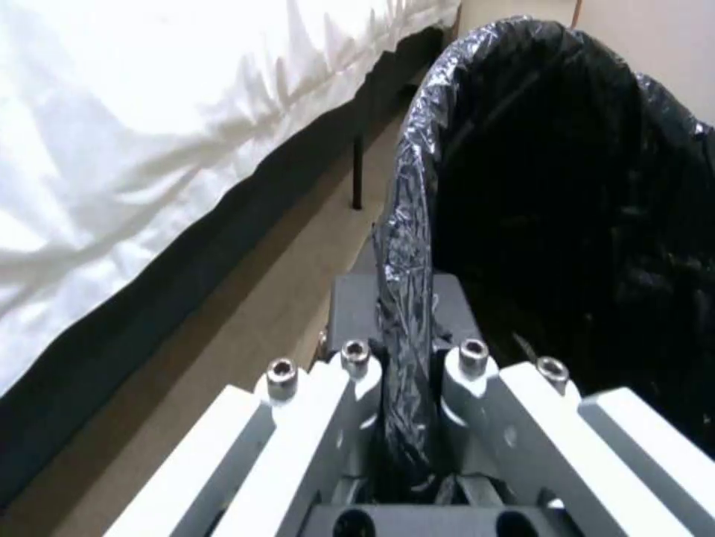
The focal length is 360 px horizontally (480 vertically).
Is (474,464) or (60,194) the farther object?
(60,194)

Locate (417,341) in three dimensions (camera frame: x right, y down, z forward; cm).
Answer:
(1.6, 1.5, 9.5)

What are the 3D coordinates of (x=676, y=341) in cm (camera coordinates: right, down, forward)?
(17.6, 3.0, 19.7)

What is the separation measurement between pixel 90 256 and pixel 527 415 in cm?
32.2

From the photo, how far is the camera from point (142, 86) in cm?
28.3

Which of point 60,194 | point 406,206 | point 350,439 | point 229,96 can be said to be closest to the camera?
point 350,439

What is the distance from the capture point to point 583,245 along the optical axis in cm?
20.7

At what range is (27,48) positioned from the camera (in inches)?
8.49

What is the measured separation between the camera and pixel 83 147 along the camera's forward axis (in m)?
0.25

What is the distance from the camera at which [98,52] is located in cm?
25.1

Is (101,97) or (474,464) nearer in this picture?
(474,464)

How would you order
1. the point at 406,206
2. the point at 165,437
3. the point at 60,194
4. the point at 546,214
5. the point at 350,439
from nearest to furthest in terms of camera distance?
the point at 350,439
the point at 406,206
the point at 546,214
the point at 60,194
the point at 165,437

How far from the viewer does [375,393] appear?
0.09 metres

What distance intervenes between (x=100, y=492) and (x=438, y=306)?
61.4 centimetres

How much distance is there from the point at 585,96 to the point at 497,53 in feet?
0.17

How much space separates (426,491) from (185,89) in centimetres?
32.7

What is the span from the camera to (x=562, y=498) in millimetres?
62

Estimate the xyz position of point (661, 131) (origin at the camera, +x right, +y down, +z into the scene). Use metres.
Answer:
(0.145, -0.048, 0.171)

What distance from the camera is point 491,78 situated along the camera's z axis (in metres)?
0.15

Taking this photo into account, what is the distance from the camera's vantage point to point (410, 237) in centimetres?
10.8

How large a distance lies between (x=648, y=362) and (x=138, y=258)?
0.38 meters

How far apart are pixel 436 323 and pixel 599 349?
171mm

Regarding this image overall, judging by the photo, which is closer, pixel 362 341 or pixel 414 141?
pixel 362 341
